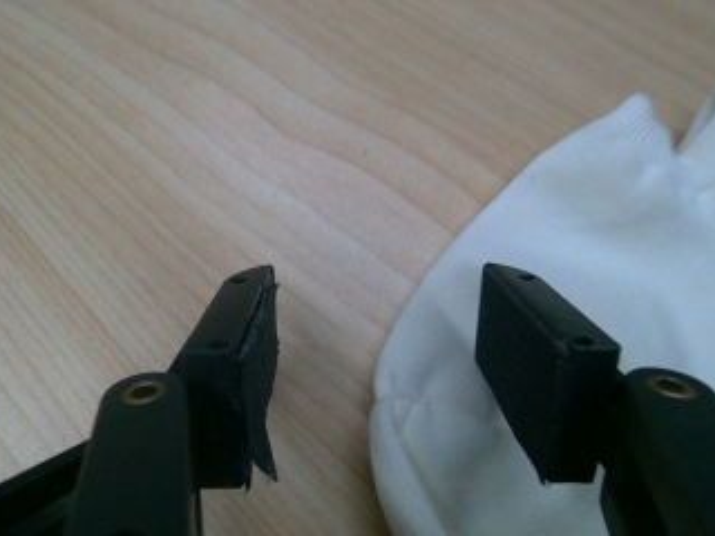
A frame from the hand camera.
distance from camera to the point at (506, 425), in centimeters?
I'd estimate 8.7 centimeters.

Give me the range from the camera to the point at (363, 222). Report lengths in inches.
Depth: 5.1 inches.

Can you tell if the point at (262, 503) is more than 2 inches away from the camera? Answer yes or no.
yes

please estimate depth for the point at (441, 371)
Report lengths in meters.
0.091 meters or so.

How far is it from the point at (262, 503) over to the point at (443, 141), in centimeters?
Close to 10.6 centimeters.

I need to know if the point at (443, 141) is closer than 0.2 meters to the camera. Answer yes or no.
yes

